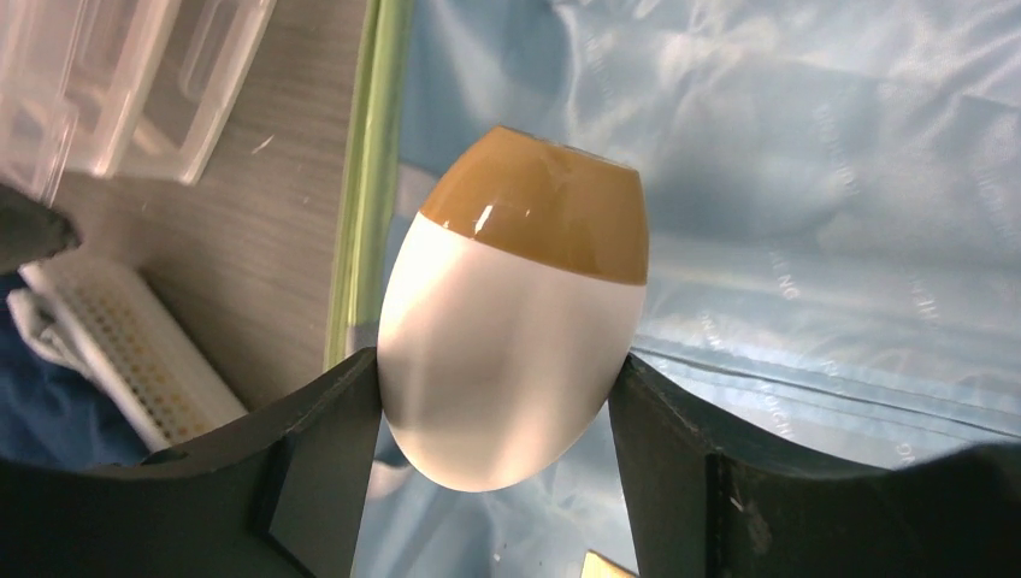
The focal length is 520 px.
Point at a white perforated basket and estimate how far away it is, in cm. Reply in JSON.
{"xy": [167, 391], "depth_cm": 37.7}
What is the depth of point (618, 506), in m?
0.293
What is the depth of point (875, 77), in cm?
23.5
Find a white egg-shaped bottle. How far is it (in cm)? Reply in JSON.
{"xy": [515, 289], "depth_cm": 11.2}
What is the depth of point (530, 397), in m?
0.122
